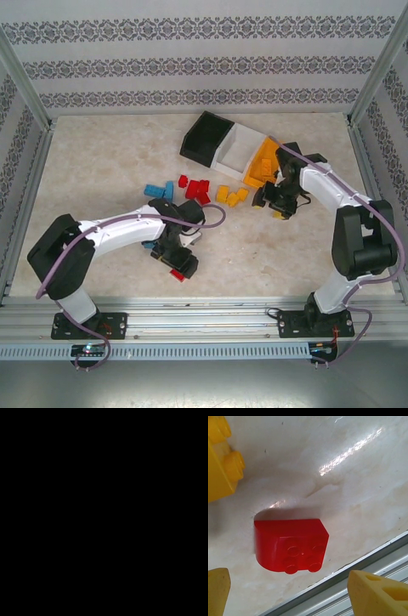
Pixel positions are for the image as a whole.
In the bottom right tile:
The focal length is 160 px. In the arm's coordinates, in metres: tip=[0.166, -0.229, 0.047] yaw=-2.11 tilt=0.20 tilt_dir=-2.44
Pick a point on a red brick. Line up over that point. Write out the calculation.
Red brick: pixel (291, 545)
Spot straight below the gripper: (285, 558)
Error right in the image ≈ 0.003 m
Error up in the image ≈ 0.010 m
Image right, in the arm's axes = (cos(yaw), sin(yaw)) = (cos(-2.11), sin(-2.11)) = (-0.513, -0.858)
Image up, in the arm's axes = (-sin(yaw), cos(yaw)) = (0.858, -0.513)
Move = error right · image right + error up · image up = 0.003 · (-0.513, -0.858) + 0.010 · (0.858, -0.513) = (0.007, -0.008) m
Target = tip + move = (0.166, -0.229) + (0.007, -0.008) = (0.173, -0.237) m
Distance to move = √(0.007² + (-0.008)²) = 0.011 m
Lined up to begin with (within 0.02 m)? 0.011 < 0.02, so yes
